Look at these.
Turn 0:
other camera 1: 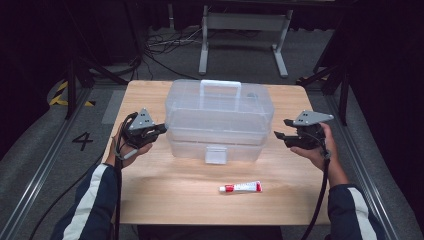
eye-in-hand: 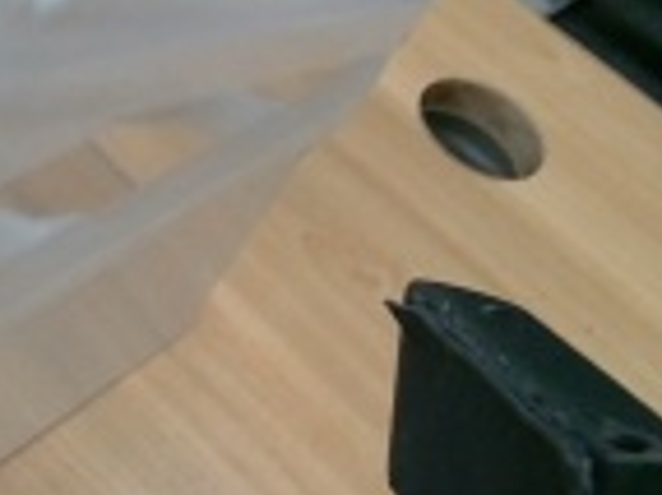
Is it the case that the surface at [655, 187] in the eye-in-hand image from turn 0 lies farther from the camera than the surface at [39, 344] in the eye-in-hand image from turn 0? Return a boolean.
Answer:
True
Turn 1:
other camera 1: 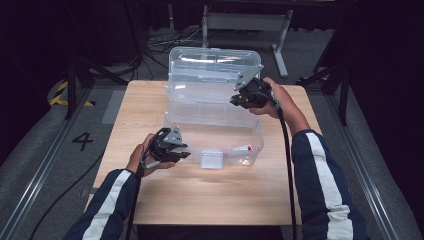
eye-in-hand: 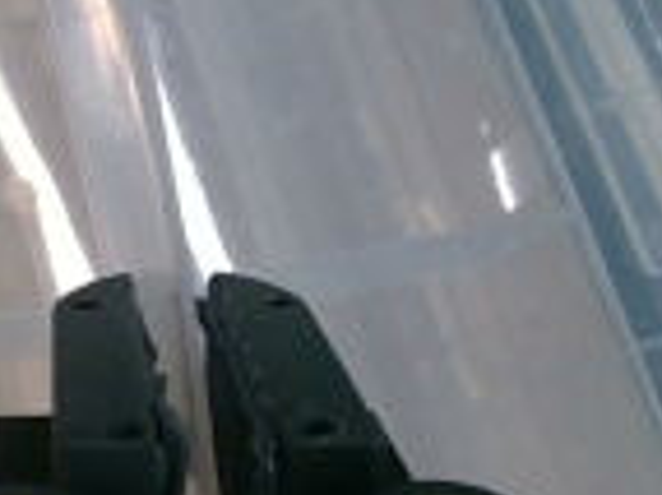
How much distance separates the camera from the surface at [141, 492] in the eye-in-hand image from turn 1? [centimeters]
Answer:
7.8 centimeters
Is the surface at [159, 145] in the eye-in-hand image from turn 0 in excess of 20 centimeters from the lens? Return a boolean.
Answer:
True
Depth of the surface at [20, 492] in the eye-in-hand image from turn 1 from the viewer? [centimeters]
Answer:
7.1 centimeters
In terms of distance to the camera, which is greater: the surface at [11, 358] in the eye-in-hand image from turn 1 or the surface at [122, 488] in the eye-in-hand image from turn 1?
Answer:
The surface at [11, 358] in the eye-in-hand image from turn 1
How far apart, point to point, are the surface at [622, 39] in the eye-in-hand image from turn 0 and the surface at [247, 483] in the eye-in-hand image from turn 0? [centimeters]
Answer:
167.0 centimeters
